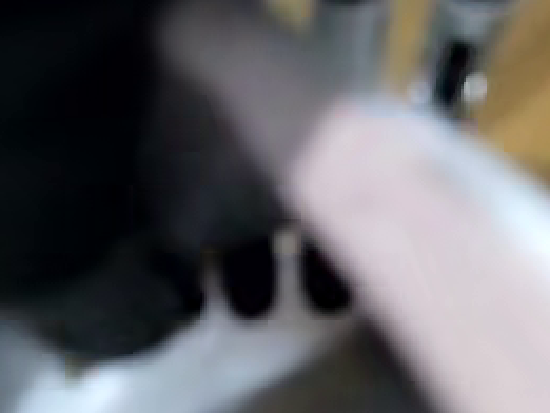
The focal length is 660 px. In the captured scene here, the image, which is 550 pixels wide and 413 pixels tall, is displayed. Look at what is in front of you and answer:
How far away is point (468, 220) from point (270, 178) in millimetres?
32

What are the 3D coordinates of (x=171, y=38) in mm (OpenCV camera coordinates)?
(-11, -18, 74)

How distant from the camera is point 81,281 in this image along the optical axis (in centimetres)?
9.1

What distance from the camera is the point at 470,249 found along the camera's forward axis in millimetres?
71

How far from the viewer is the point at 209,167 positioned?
0.298ft

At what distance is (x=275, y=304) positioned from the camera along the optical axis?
12.0 centimetres

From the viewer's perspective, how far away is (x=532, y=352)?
0.069 metres

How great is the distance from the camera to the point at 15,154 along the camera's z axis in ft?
0.236

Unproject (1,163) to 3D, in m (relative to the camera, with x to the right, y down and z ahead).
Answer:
(-0.029, -0.004, 0.072)

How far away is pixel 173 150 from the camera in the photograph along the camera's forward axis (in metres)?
0.087

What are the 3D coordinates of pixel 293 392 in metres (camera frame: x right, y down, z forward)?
(0.004, 0.041, 0.144)

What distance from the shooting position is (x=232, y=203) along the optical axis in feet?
0.329

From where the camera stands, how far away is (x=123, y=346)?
102 millimetres

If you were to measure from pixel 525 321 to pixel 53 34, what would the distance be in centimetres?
5.5
